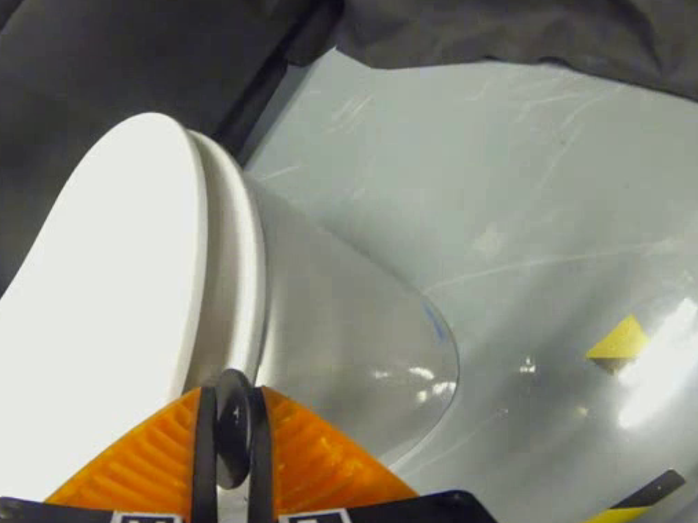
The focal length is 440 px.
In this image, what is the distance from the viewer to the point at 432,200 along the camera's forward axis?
0.459 meters

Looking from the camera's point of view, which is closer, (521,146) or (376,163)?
(521,146)

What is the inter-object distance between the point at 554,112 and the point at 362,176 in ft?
0.792

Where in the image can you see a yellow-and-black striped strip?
[614,516]

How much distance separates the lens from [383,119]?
522mm

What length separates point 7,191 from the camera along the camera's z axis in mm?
443

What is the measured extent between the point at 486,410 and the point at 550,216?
0.201m

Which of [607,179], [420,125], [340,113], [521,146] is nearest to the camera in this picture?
[607,179]

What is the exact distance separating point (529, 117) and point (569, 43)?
0.398 ft

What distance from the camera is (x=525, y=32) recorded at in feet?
1.417

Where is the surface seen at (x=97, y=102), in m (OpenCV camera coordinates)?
(-0.319, -0.235, 0.471)

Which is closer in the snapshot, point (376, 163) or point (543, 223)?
point (543, 223)

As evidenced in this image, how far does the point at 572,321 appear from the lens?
1.127ft

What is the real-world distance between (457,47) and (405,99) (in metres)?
0.114

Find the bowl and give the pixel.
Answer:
[353,331]

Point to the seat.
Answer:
(238, 248)

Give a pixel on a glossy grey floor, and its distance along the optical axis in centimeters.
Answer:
(580, 186), 37.0 centimeters

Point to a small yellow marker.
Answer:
(621, 340)

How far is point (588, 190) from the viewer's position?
1.198ft

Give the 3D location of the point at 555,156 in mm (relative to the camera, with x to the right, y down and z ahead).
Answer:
(210, -107, 391)

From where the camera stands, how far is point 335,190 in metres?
0.531

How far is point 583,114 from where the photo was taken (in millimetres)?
382
